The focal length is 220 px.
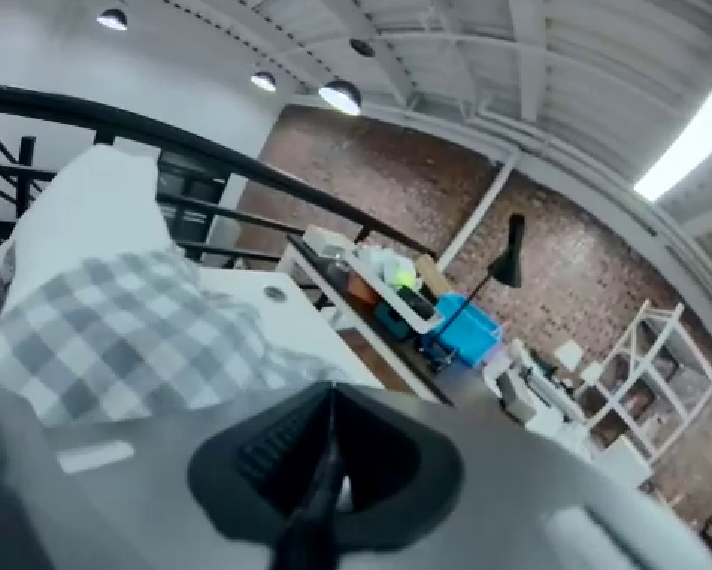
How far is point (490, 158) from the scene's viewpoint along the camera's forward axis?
2376mm

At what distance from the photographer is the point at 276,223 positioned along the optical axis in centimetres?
98.5

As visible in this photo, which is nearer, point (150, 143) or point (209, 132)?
point (150, 143)

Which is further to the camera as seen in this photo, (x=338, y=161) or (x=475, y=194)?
(x=338, y=161)

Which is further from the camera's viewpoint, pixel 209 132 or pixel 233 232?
pixel 233 232

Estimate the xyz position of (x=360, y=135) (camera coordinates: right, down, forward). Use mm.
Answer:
(122, -2614, 3489)

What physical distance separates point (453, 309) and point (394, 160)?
2977mm

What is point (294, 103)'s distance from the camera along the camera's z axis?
4539 millimetres

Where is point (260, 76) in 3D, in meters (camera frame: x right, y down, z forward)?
(-1.711, -3.934, 3.039)

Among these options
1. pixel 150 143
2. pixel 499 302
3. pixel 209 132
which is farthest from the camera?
pixel 209 132

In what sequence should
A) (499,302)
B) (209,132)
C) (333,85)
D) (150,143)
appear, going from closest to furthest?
(150,143), (333,85), (499,302), (209,132)

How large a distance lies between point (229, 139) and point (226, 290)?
240.11 inches

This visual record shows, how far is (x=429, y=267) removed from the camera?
1.102 meters

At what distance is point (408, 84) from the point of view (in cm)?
258.8

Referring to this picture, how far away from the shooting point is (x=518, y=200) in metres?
2.221

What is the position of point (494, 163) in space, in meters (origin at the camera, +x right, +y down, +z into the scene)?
(1.734, -1.460, 2.357)

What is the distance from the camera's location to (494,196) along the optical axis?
2.282 metres

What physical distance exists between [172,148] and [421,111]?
363.6 cm

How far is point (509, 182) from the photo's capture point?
226.6cm

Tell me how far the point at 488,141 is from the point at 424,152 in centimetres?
89.5

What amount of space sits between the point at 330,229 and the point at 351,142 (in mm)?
1621

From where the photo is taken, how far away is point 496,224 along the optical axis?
237.5cm

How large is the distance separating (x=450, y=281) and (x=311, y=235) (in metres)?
2.190
